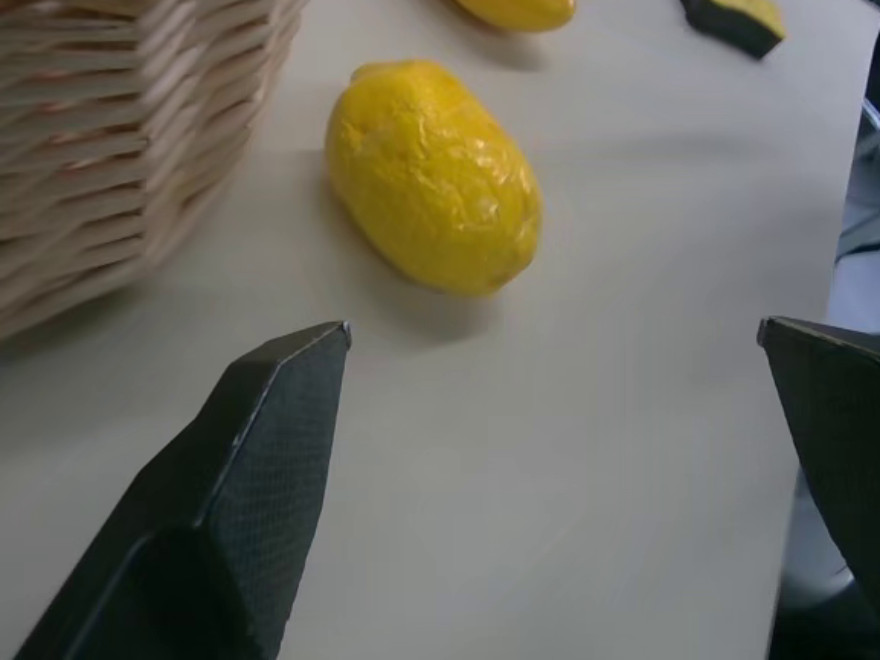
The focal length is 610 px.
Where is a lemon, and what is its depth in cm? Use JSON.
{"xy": [429, 176], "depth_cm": 16.5}
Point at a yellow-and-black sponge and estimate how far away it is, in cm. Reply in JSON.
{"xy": [723, 8], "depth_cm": 39.3}
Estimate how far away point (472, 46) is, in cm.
27.8
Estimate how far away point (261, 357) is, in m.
0.077
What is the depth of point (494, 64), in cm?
28.0
